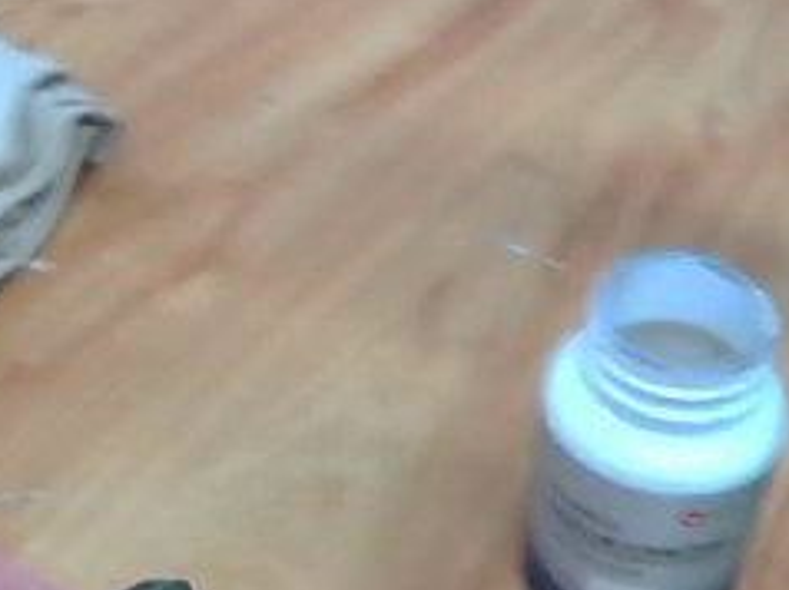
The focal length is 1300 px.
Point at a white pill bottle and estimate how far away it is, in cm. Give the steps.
Pixel: (667, 399)
Opposite edges: (543, 444), (773, 473)
Span in pixels = sqrt((773 - 543)^2 + (473 - 444)^2) = 232 px
True span ≈ 4.6 cm
Depth = focal length * true span / span in pixels = 1300 * 4.6 / 232 = 25.8 cm
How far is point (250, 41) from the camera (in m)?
0.448
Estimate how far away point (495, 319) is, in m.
0.367
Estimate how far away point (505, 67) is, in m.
0.456
